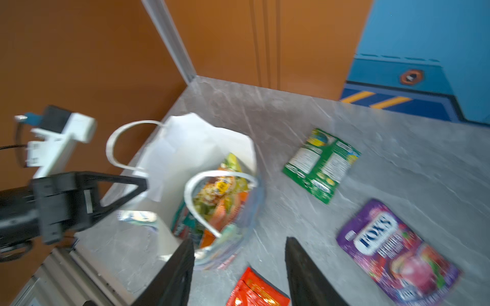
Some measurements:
[request] In a left-right mirrored copy of the photo, which side of the red packet @ (254, 291) is the purple pouch @ (397, 254) on, right or left?
[reply] left
[request] If the photo is rotated 90 degrees clockwise, which ends up farther left: the green packet @ (322, 164) or the red packet @ (254, 291)?
[reply] the red packet
[request] Which way would a fan aimed from the red packet @ (254, 291) at the purple pouch @ (397, 254) push the air, left or right as seen by the camera?
[reply] right
[request] For a person standing where the camera is and facing the same way, which hand, right or left, is nearer to the green packet @ (322, 164)?
[reply] right
